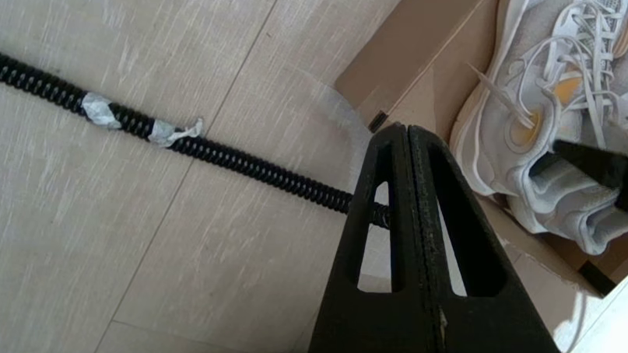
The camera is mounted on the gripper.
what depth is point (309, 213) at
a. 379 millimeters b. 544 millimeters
b
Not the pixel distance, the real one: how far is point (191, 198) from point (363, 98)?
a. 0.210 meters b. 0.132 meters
a
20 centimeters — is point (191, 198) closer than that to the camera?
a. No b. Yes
a
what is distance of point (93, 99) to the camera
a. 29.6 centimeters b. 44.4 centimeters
b
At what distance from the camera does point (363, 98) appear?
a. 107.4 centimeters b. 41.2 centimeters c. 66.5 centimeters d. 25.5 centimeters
b
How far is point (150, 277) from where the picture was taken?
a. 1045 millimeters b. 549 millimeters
b
